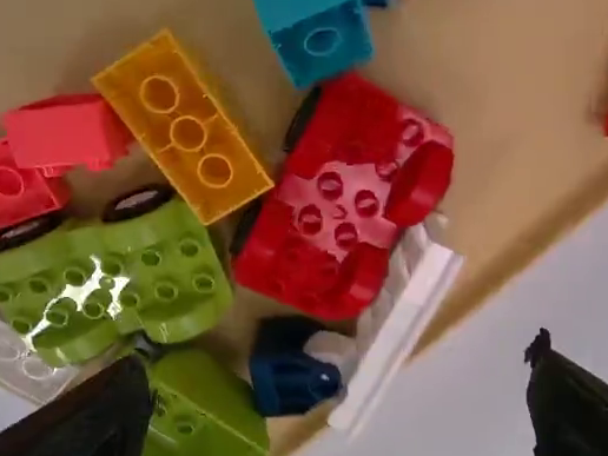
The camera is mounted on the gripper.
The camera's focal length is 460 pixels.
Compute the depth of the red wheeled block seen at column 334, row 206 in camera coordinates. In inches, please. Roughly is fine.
7 inches
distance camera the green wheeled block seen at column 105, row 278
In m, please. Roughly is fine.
0.19 metres
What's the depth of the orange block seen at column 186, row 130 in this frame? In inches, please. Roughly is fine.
7 inches
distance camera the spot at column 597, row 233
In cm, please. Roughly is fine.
21 centimetres
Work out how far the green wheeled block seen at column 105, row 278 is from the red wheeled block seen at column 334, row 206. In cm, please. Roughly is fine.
10 centimetres
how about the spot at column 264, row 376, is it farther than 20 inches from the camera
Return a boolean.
false
